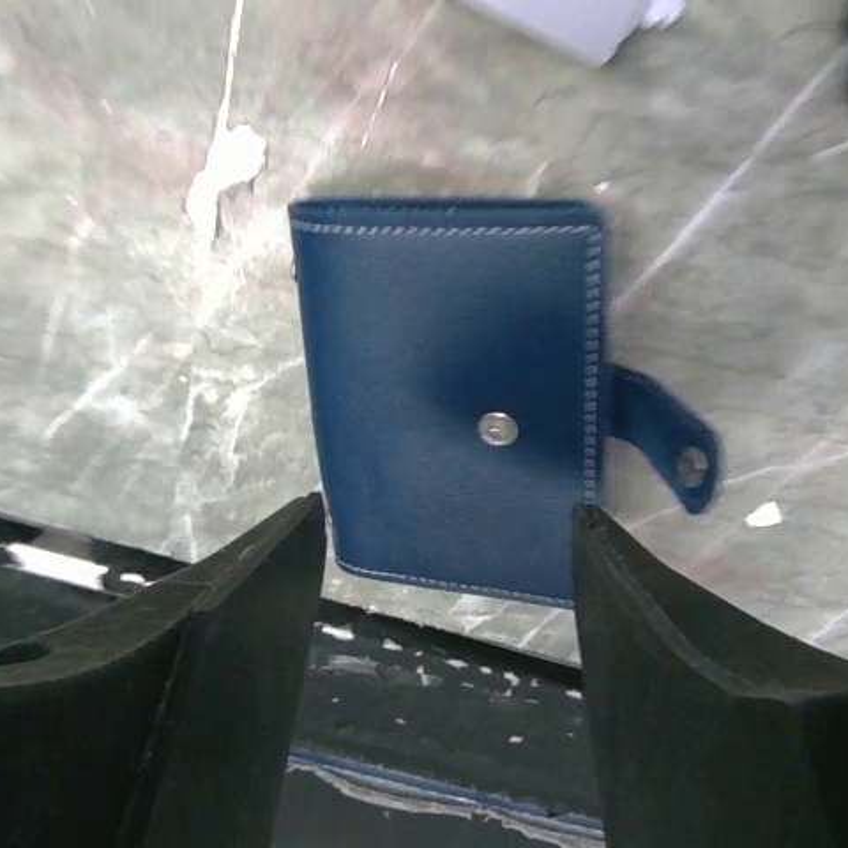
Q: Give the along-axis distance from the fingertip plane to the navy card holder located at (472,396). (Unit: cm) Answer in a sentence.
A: The navy card holder located at (472,396) lies ahead of the gripper tips, along the gripper axis, by 4.4 cm.
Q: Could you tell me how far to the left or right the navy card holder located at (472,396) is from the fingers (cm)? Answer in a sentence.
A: The left/right displacement of the navy card holder located at (472,396) relative to the tool tip is 0.5 cm right.
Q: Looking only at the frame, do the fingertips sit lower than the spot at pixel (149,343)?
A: Yes.
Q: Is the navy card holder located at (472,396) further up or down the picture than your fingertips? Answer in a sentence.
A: The navy card holder located at (472,396) is further up in the picture.
